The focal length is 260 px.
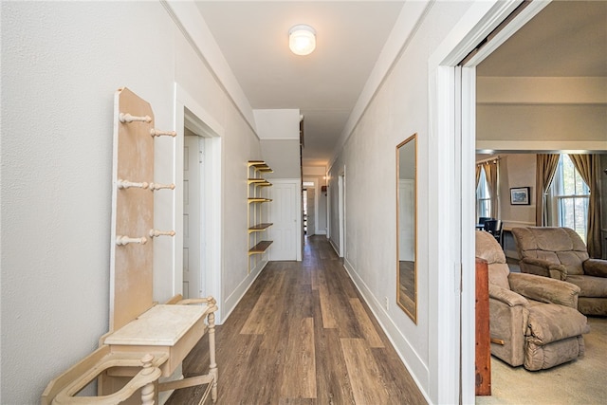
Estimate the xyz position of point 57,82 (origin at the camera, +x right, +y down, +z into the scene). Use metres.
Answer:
(-0.91, -0.44, 0.94)

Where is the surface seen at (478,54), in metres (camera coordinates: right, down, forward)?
(0.93, -0.79, 1.36)

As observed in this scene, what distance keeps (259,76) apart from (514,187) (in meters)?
6.48

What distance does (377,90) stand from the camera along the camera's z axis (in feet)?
9.55

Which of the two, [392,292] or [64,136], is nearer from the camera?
[64,136]

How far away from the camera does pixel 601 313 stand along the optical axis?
2820mm

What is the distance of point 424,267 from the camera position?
1.84m

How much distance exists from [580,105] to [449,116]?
3.26 meters

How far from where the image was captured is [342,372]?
1994 millimetres

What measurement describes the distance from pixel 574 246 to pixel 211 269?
4.58m

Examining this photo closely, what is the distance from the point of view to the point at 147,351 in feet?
3.69

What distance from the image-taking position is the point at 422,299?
72.7 inches

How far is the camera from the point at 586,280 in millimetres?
2912

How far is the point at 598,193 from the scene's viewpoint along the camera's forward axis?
4.39 meters

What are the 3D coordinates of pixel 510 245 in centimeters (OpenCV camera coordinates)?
(489, 101, 605)

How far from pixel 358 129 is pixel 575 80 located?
8.63 feet

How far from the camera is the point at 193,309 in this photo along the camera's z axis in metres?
1.42

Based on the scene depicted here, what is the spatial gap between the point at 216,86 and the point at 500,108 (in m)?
3.48

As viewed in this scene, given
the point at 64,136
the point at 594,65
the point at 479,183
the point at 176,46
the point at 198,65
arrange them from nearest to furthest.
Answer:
the point at 64,136 < the point at 176,46 < the point at 198,65 < the point at 594,65 < the point at 479,183

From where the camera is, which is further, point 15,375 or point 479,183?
point 479,183

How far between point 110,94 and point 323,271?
15.1ft

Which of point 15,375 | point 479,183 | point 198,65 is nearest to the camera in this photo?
point 15,375

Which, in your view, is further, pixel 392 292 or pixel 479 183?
pixel 479 183
